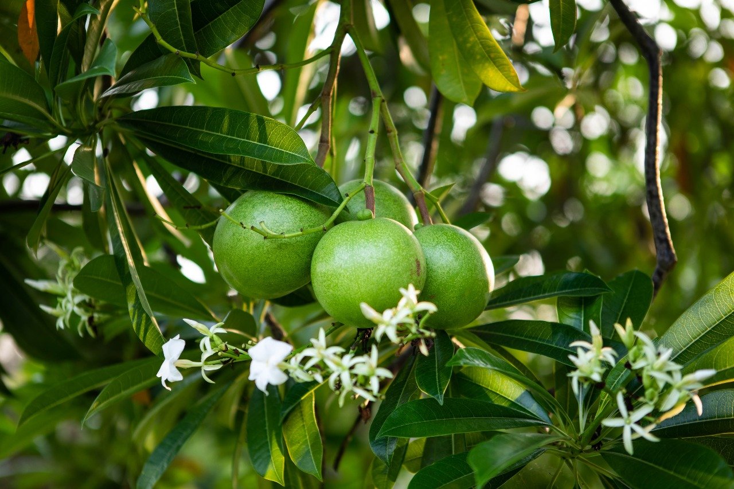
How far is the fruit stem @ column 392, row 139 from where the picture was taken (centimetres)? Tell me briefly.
67.8 centimeters or so.
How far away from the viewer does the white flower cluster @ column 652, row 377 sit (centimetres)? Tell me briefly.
Roughly 54.5 centimeters from the viewpoint.
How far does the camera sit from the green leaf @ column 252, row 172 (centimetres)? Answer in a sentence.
The camera is 64.4 centimeters from the green leaf @ column 252, row 172.
